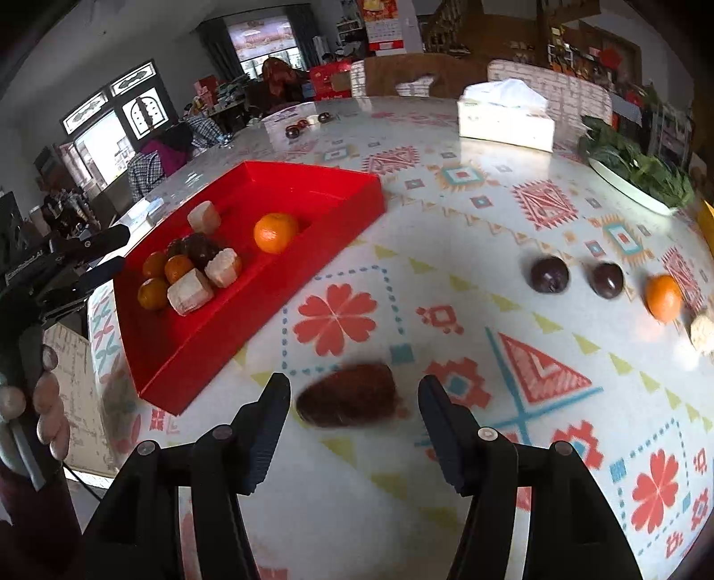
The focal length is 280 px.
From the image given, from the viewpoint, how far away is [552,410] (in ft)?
0.347

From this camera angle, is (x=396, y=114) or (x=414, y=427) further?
(x=396, y=114)

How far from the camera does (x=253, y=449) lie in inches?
2.73

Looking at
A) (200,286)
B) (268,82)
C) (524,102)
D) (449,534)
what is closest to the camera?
(449,534)

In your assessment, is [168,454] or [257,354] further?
[257,354]

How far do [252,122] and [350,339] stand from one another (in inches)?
34.82

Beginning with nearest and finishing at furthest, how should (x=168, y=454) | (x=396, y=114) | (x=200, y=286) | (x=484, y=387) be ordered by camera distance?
1. (x=168, y=454)
2. (x=484, y=387)
3. (x=200, y=286)
4. (x=396, y=114)

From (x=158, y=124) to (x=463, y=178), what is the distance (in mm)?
5449

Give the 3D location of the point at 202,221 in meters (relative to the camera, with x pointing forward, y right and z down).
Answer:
(0.257, -0.164, -0.095)

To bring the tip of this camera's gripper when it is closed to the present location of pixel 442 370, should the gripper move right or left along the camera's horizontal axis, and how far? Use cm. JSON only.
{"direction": "right", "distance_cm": 4.6}

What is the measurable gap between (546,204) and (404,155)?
180mm

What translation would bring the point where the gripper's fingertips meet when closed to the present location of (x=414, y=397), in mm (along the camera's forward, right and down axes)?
(1, 30, 8)

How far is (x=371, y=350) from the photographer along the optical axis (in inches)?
5.99

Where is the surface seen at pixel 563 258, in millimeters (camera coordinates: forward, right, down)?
(159, 159, -38)

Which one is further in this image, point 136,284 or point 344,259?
point 136,284

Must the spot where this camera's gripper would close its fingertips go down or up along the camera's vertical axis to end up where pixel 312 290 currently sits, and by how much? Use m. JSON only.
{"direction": "up", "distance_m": 0.049}

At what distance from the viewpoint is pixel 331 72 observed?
1.944m

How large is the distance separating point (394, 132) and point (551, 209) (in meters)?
0.278

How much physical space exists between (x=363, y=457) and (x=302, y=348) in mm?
74

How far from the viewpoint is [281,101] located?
2.716m

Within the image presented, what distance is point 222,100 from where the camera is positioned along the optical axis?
8.652ft

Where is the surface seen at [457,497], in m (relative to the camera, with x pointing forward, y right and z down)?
(0.096, 0.047, 0.086)

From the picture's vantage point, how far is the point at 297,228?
0.204 metres

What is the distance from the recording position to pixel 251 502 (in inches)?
4.33

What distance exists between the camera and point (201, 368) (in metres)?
0.151

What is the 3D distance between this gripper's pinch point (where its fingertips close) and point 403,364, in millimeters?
30

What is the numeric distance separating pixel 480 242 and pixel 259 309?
6.44 inches
